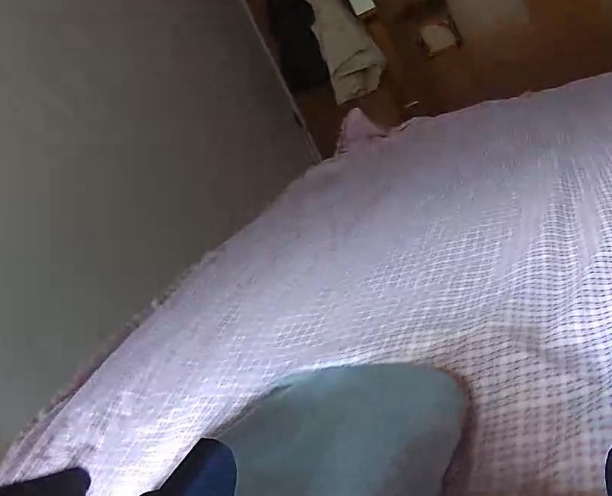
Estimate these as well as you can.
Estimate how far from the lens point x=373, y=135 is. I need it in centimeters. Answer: It's roughly 152.8 cm from the lens.
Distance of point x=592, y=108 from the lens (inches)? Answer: It's 27.5 in away.
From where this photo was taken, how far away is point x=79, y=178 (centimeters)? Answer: 179.7 cm or so.
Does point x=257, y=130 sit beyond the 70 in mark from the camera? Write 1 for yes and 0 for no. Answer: 1
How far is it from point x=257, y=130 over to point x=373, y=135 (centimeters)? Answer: About 153.0 cm.
